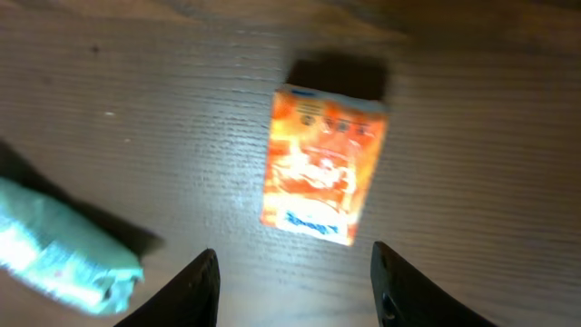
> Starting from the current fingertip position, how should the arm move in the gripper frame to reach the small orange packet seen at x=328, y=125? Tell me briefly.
Should be 17 mm right, 32 mm up and 51 mm forward.
